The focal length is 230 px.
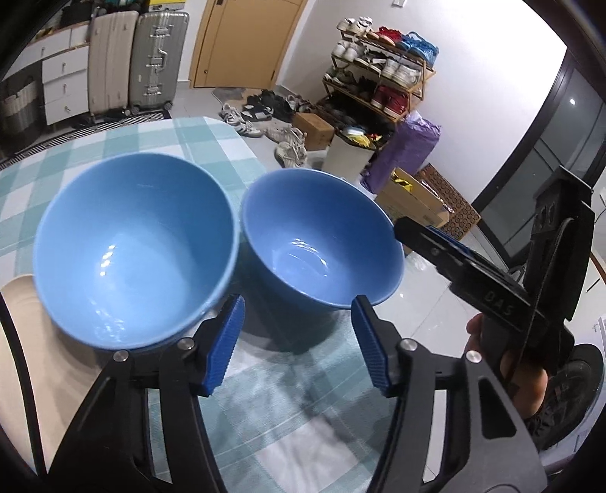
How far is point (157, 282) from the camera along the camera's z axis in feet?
0.742

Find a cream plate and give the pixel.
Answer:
[23, 334]

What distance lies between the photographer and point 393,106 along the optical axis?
5.199 ft

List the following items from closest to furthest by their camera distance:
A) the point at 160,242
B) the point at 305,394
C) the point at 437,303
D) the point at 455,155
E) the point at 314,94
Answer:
the point at 305,394, the point at 160,242, the point at 437,303, the point at 455,155, the point at 314,94

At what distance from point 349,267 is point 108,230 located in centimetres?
33.1

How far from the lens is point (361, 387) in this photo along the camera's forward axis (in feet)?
0.810

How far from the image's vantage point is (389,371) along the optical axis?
0.222 ft

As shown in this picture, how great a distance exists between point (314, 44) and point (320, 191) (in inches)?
118.59

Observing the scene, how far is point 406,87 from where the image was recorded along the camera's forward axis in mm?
1417

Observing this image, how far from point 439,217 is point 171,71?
2.373 meters

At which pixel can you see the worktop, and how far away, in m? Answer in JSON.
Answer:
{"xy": [212, 152], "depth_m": 0.443}

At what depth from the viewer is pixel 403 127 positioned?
1.472m

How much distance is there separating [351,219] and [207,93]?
8.716 ft

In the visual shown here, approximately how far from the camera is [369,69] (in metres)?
1.528

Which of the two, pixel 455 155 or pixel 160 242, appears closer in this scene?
pixel 160 242

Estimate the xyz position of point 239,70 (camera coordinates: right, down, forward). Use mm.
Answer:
(-740, -2144, 2354)

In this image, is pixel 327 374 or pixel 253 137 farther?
pixel 253 137

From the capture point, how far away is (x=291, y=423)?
191mm

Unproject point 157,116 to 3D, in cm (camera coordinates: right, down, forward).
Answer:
(-120.8, -105.0, 154.0)
